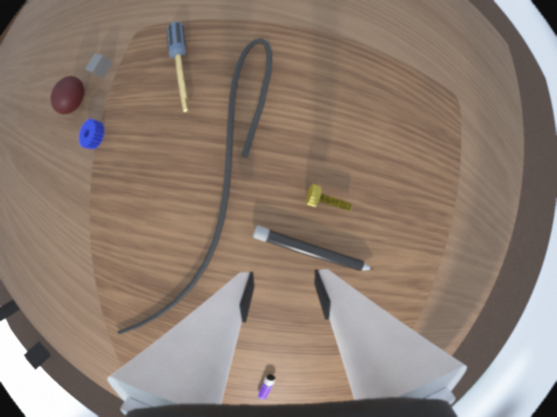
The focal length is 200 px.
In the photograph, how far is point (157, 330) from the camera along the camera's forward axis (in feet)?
0.49

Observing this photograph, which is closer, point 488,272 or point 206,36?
point 206,36

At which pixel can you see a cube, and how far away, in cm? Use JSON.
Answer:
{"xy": [101, 67], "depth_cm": 10.5}

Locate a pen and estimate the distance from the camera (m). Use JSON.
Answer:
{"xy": [309, 249], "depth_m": 0.137}

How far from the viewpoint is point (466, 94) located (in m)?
0.14

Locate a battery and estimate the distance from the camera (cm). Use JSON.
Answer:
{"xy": [266, 386], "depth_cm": 15.3}

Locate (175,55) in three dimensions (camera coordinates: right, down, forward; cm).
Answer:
(-8.0, -11.9, 11.2)

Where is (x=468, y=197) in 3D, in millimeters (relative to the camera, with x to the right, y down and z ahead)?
(204, -12, 150)

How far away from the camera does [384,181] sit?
14.2 cm

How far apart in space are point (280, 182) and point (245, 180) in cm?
2.4

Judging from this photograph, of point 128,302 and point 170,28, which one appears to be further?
point 128,302

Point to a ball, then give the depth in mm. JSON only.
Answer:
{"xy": [77, 99], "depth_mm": 102}

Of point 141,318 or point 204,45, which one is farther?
point 141,318

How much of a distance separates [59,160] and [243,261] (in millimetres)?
232

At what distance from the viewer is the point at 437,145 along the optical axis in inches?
5.54

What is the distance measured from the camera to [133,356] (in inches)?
6.10

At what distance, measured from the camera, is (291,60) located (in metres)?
0.13

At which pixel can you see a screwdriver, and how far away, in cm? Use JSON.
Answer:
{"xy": [176, 53], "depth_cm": 11.0}

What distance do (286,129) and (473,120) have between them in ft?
0.73

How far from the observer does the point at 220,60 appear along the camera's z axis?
12.4cm

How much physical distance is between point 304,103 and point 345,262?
0.12 metres

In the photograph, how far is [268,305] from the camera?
0.493 feet

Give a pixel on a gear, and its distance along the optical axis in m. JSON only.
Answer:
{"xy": [94, 134], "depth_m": 0.113}
